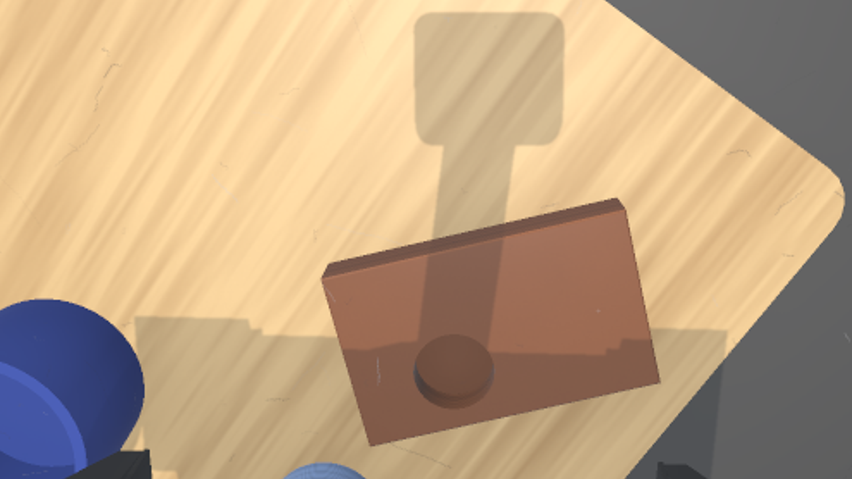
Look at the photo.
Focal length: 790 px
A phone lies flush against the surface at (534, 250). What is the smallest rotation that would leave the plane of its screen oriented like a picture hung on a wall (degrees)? approx. 90°
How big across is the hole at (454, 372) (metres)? approx. 0.02 m
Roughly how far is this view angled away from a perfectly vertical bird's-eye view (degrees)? approx. 18°
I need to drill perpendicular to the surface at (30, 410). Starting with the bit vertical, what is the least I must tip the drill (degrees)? approx. 0°
